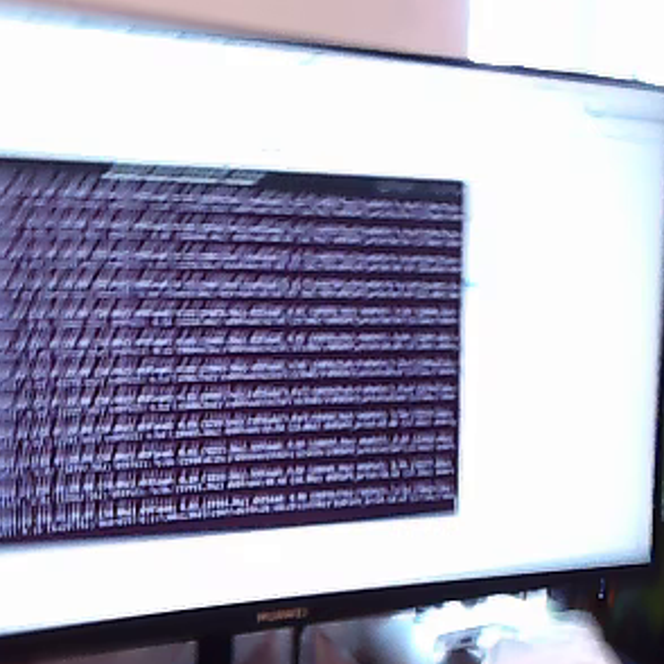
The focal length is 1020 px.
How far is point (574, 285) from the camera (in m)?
0.638
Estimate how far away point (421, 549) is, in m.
0.622
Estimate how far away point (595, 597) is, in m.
0.795
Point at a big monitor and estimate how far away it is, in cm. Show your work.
Pixel: (202, 317)
Opposite edges: (196, 28), (218, 630)
Size in pixels = sqrt((218 - 196)**2 + (630 - 28)**2) = 602 px
Real size ~ 32.3 cm
Depth = focal length * real size / size in pixels = 1020 * 32.3 / 602 = 54.7 cm
